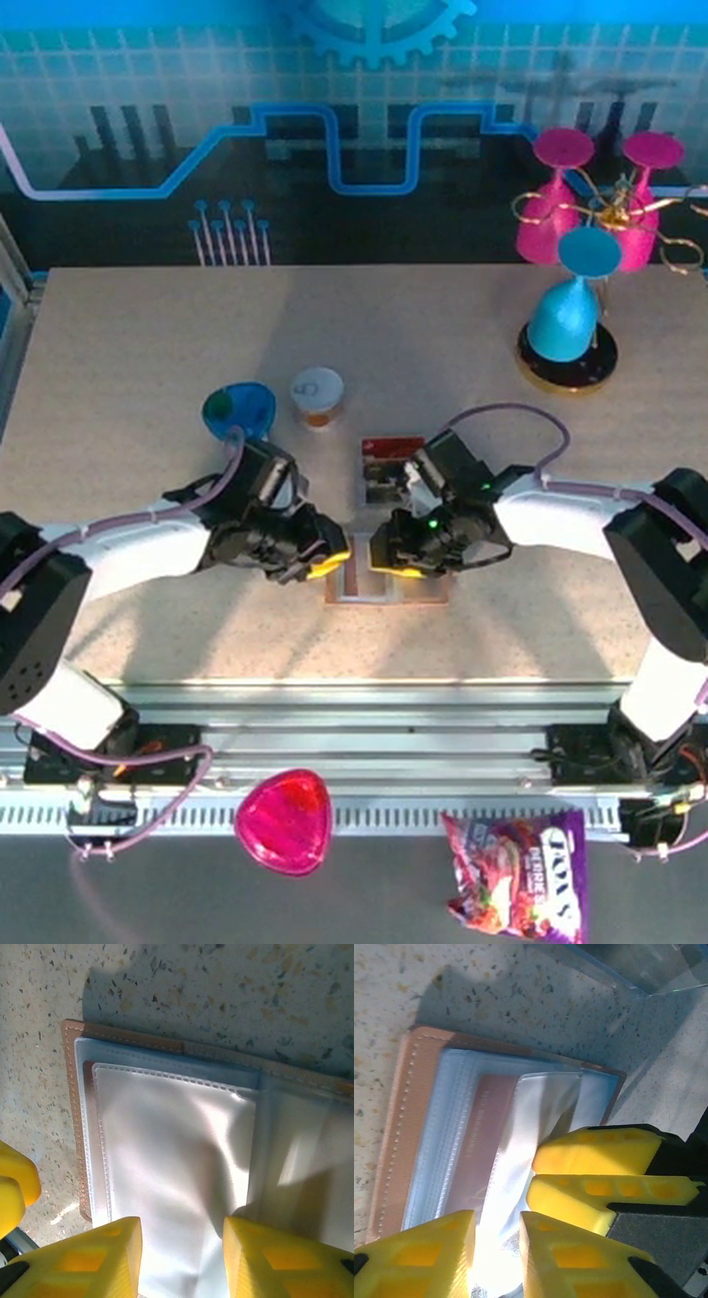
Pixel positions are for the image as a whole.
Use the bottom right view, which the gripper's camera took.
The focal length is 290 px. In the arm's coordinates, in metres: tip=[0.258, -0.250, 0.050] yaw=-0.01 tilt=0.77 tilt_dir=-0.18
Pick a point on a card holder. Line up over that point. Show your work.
Card holder: at (393, 1136)
Spot straight below the gripper: (438, 1172)
Error right in the picture ≈ -0.012 m
Error up in the picture ≈ 0.022 m
Picture right, in the arm's axes = (cos(yaw), sin(yaw)) = (cos(-0.01), sin(-0.01)) = (1.000, -0.010)
Picture up, in the arm's axes = (-sin(yaw), cos(yaw)) = (0.010, 1.000)
Move = error right × picture right + error up × picture up = -0.012 × (1.000, -0.010) + 0.022 × (0.010, 1.000) = (-0.012, 0.022) m
New position = tip + move = (0.258, -0.250) + (-0.012, 0.022) = (0.246, -0.228) m
Length of the move = √((-0.012)² + 0.022²) = 0.025 m
Lined up already (within 0.02 m)? 0.025 ≥ 0.02, so no
